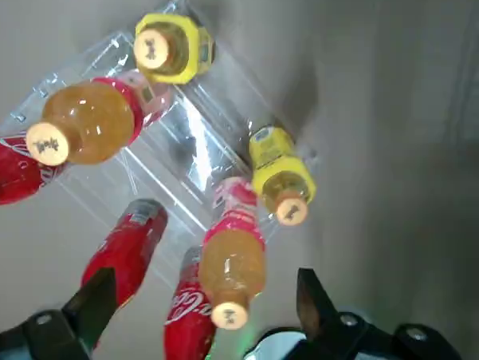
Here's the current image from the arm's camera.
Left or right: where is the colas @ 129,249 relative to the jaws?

Left for the colas @ 129,249.

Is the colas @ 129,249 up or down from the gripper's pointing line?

Go down.

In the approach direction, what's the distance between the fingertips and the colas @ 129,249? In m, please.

Around 0.128 m forward.

